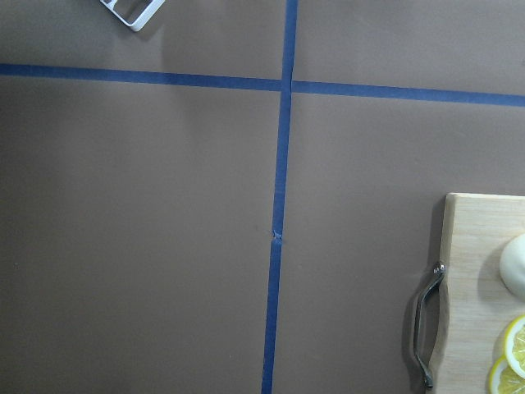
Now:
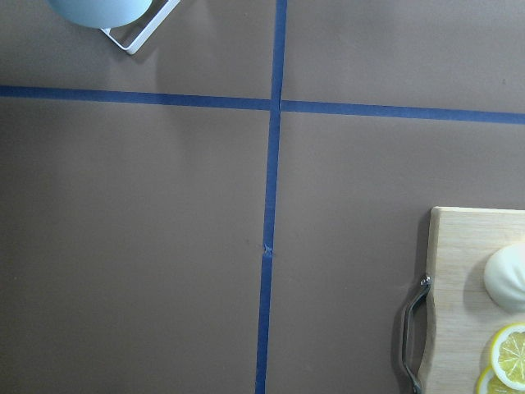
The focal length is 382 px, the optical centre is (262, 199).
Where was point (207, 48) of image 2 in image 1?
[216, 25]
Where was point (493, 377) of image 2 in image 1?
[506, 367]
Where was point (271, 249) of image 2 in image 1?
[280, 235]
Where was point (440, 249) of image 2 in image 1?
[455, 237]
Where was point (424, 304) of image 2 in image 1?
[437, 293]
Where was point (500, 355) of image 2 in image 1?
[514, 345]
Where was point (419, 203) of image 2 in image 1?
[434, 189]
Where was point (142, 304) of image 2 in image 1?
[147, 291]
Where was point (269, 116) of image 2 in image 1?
[280, 97]
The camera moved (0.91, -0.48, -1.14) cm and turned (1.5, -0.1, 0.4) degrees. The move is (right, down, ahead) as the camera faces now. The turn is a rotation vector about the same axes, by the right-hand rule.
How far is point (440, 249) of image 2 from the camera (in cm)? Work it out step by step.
Same point in image 1: (455, 237)
Lens distortion: small
Corrected for the turn = (455, 237) rotated by (-1.5, 0.1, -0.4) degrees = (457, 246)
Parallax in x = 457 - 440 = 17 px
Pixels from centre = 457 - 262 = 195 px
Depth = (focal length * move right - pixels from centre * move ahead) / parallax = (382 * 0.91 - 195 * (-1.14)) / 17 = (347.62 - (-222.3)) / 17 = 569.92 / 17 = 33.5 cm
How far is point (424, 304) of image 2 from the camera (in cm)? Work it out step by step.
Same point in image 1: (437, 293)
Lens distortion: small
Corrected for the turn = (437, 293) rotated by (-1.5, 0.1, -0.4) degrees = (440, 303)
Parallax in x = 440 - 424 = 16 px
Pixels from centre = 440 - 262 = 178 px
Depth = (focal length * move right - pixels from centre * move ahead) / parallax = (382 * 0.91 - 178 * (-1.14)) / 16 = (347.62 - (-202.92)) / 16 = 550.54 / 16 = 34.4 cm
